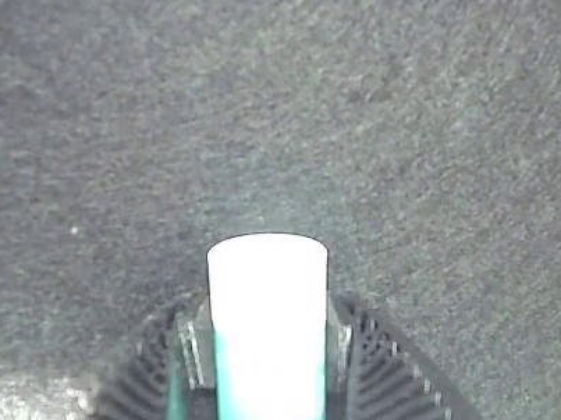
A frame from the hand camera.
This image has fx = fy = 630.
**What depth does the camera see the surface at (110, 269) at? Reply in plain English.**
The camera sees the surface at (110, 269) at a depth of 9.6 centimetres.

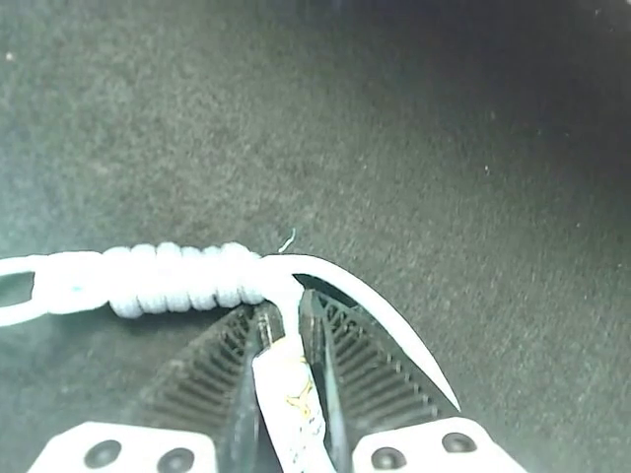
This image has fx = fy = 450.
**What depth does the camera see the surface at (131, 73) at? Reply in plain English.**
The camera sees the surface at (131, 73) at a depth of 12.8 centimetres.

